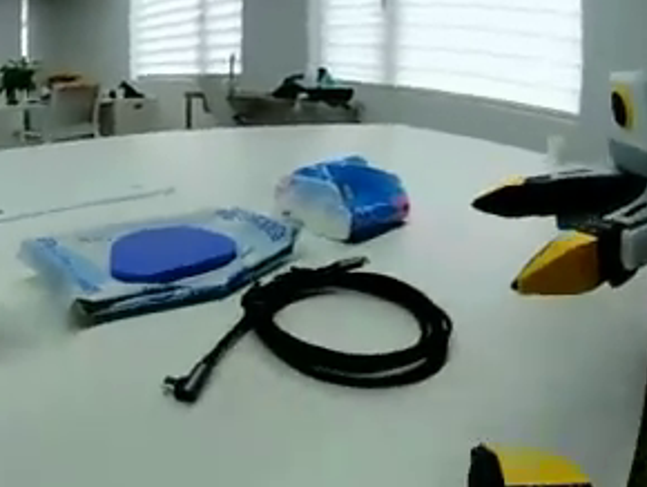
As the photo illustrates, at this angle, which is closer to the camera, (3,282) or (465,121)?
(3,282)

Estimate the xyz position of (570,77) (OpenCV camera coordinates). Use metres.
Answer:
(1.224, -0.758, 1.945)

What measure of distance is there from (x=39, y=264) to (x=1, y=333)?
7.1cm

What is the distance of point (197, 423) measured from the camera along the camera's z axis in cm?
20.5

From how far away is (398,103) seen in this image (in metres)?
2.539

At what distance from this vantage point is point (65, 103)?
8.780 ft

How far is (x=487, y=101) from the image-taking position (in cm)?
221.3

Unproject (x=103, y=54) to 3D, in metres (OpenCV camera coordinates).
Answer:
(-2.426, -2.197, 4.685)

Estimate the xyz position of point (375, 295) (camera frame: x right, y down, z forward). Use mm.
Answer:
(41, 40, 362)

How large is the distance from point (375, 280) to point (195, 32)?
3957 mm

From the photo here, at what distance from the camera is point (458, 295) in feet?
1.234

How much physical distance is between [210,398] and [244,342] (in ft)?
0.191

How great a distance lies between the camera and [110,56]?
4602 mm

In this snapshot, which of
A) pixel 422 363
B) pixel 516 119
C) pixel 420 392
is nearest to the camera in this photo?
pixel 420 392

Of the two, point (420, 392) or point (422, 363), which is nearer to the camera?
point (420, 392)

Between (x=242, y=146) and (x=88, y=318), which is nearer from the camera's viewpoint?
(x=88, y=318)

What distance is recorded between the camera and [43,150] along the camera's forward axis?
0.878 m

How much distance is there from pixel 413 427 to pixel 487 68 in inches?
92.49

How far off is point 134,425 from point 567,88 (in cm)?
233.1

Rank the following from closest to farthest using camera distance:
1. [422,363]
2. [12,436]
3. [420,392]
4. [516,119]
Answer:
1. [12,436]
2. [420,392]
3. [422,363]
4. [516,119]

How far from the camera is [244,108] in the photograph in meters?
3.014

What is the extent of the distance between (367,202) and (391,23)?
7.670 ft

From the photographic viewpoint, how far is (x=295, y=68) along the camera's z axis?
9.807 feet
